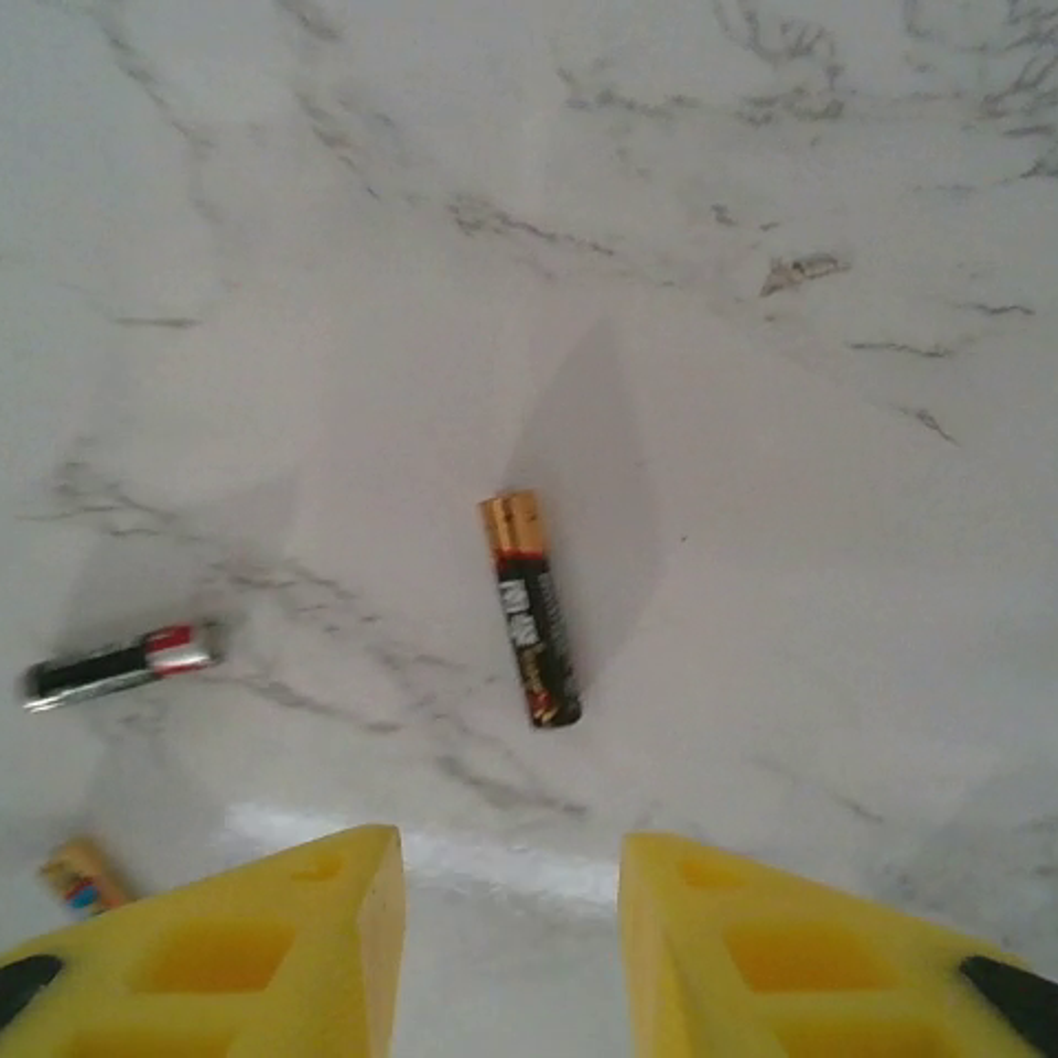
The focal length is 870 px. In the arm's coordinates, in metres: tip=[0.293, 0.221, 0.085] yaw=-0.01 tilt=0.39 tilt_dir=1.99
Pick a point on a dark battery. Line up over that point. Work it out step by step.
Dark battery: at (181, 649)
Where the gripper would land: (574, 712)
Gap right in the image: about -0.075 m
Gap up in the image: about 0.009 m
Image right, in the arm's axes = (cos(yaw), sin(yaw)) = (cos(-0.01), sin(-0.01)) = (1.000, -0.010)
Image up, in the arm's axes = (-sin(yaw), cos(yaw)) = (0.010, 1.000)
Move = gap right * image right + gap up * image up = -0.075 * (1.000, -0.010) + 0.009 * (0.010, 1.000) = (-0.075, 0.010) m
New position = tip + move = (0.293, 0.221) + (-0.075, 0.010) = (0.218, 0.231) m
Distance to move = sqrt((-0.075)^2 + 0.010^2) = 0.076 m
Lined up to begin with (within 0.02 m)? 0.076 >= 0.02, so no
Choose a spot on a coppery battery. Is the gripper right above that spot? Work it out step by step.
Coppery battery: at (514, 527)
Where the gripper would land: (574, 712)
Gap right in the image: about -0.011 m
Gap up in the image: about 0.033 m
Image right, in the arm's axes = (cos(yaw), sin(yaw)) = (cos(-0.01), sin(-0.01)) = (1.000, -0.010)
Image up, in the arm's axes = (-sin(yaw), cos(yaw)) = (0.010, 1.000)
Move = gap right * image right + gap up * image up = -0.011 * (1.000, -0.010) + 0.033 * (0.010, 1.000) = (-0.011, 0.033) m
New position = tip + move = (0.293, 0.221) + (-0.011, 0.033) = (0.282, 0.254) m
Distance to move = sqrt((-0.011)^2 + 0.033^2) = 0.035 m
Lined up (within 0.02 m)? 0.035 >= 0.02, so no
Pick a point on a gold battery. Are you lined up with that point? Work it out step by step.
Gold battery: at (78, 871)
Where the gripper would land: (574, 712)
Gap right in the image: about -0.103 m
Gap up in the image: about -0.040 m
Image right, in the arm's axes = (cos(yaw), sin(yaw)) = (cos(-0.01), sin(-0.01)) = (1.000, -0.010)
Image up, in the arm's axes = (-sin(yaw), cos(yaw)) = (0.010, 1.000)
Move = gap right * image right + gap up * image up = -0.103 * (1.000, -0.010) + (-0.040) * (0.010, 1.000) = (-0.103, -0.039) m
New position = tip + move = (0.293, 0.221) + (-0.103, -0.039) = (0.190, 0.182) m
Distance to move = sqrt((-0.103)^2 + (-0.039)^2) = 0.110 m
Lined up (within 0.02 m)? 0.110 >= 0.02, so no
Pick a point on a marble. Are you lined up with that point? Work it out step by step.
Marble: at (195, 298)
Where the gripper would land: (574, 712)
Gap right in the image: about -0.075 m
Gap up in the image: about 0.076 m
Image right, in the arm's axes = (cos(yaw), sin(yaw)) = (cos(-0.01), sin(-0.01)) = (1.000, -0.010)
Image up, in the arm's axes = (-sin(yaw), cos(yaw)) = (0.010, 1.000)
Move = gap right * image right + gap up * image up = -0.075 * (1.000, -0.010) + 0.076 * (0.010, 1.000) = (-0.074, 0.077) m
New position = tip + move = (0.293, 0.221) + (-0.074, 0.077) = (0.219, 0.298) m
Distance to move = sqrt((-0.074)^2 + 0.077^2) = 0.107 m
Lined up (within 0.02 m)? 0.107 >= 0.02, so no
